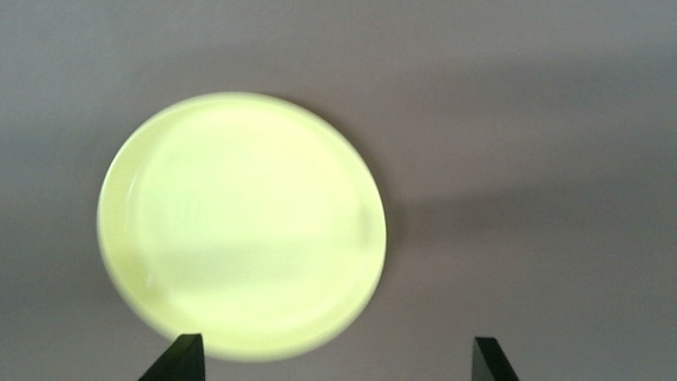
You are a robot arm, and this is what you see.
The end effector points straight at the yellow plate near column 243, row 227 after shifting 7.5 centimeters left and 1.3 centimeters up.
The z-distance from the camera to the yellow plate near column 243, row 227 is 30.5 centimeters.
